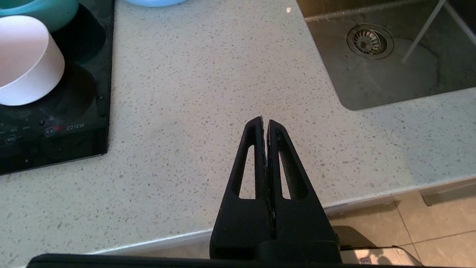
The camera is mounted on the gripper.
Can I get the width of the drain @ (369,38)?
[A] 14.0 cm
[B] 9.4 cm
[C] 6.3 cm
C
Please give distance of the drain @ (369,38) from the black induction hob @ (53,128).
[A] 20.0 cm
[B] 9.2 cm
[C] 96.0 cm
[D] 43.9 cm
D
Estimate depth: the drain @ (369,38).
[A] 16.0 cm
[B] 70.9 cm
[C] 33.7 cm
C
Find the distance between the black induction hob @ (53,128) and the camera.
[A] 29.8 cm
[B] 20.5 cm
A
